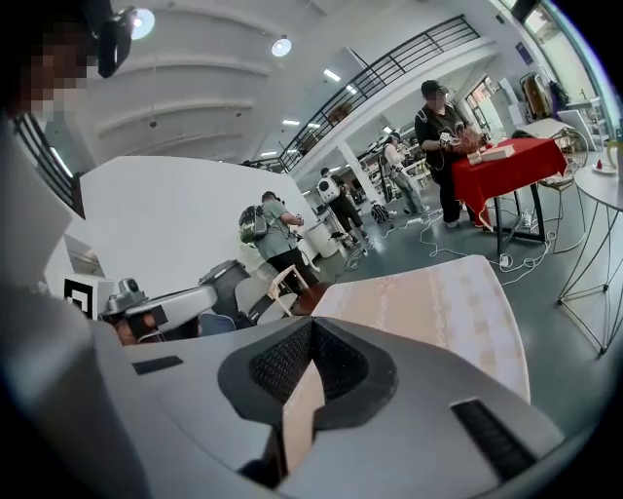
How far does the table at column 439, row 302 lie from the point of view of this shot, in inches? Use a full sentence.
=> From the viewpoint of this photo, the table at column 439, row 302 is 11.2 in away.
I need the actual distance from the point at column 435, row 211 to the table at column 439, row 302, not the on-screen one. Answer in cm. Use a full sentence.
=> A straight line from the point at column 435, row 211 to the table at column 439, row 302 would be 237.1 cm long.
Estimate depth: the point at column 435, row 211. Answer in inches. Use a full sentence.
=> In camera coordinates, the point at column 435, row 211 has a depth of 74.2 in.
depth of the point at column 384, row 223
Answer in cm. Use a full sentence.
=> The point at column 384, row 223 has a depth from the camera of 279.3 cm.
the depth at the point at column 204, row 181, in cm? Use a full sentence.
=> The point at column 204, row 181 is at a depth of 197.2 cm.
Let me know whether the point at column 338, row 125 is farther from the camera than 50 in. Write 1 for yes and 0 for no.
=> 1
